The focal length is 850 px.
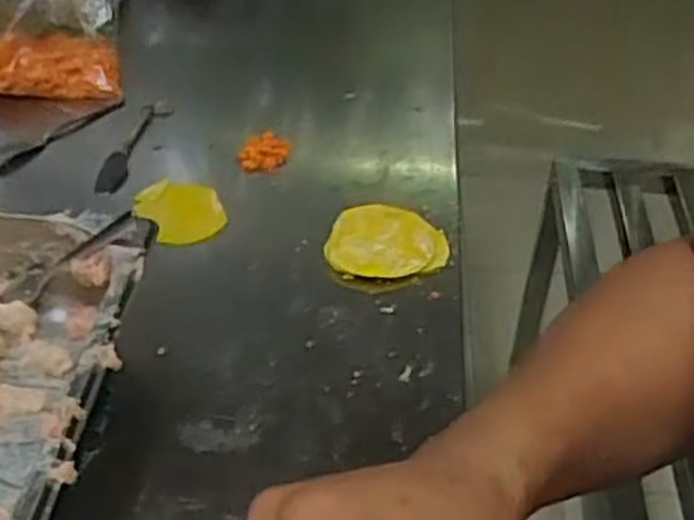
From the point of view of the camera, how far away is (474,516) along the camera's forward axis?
264 millimetres

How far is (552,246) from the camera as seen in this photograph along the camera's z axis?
119.9 centimetres

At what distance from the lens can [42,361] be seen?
19.33 inches

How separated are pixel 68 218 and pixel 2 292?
6.7cm

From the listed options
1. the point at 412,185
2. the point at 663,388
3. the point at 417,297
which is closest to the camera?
the point at 663,388

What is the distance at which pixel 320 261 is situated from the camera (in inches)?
23.38

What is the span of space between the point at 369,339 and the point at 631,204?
754 mm

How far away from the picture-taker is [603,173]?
3.752ft

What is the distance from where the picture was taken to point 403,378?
1.688 feet

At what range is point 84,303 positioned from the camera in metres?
0.523

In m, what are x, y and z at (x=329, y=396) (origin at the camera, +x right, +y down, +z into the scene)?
(-0.010, 0.081, 0.498)

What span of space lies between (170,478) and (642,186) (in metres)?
0.899

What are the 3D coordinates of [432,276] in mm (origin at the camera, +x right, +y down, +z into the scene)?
(59, 12, 596)

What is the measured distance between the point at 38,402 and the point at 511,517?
11.69 inches

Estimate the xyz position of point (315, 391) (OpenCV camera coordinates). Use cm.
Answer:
(-1.8, 7.8, 49.9)

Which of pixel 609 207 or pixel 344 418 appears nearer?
pixel 344 418

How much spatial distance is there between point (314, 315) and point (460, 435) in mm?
241

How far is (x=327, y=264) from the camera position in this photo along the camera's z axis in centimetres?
59.1

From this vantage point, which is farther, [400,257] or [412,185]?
[412,185]

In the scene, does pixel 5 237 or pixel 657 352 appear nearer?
pixel 657 352

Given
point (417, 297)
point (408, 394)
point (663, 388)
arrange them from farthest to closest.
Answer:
1. point (417, 297)
2. point (408, 394)
3. point (663, 388)

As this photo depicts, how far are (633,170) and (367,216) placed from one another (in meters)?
0.652

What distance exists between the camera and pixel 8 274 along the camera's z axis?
1.709 ft
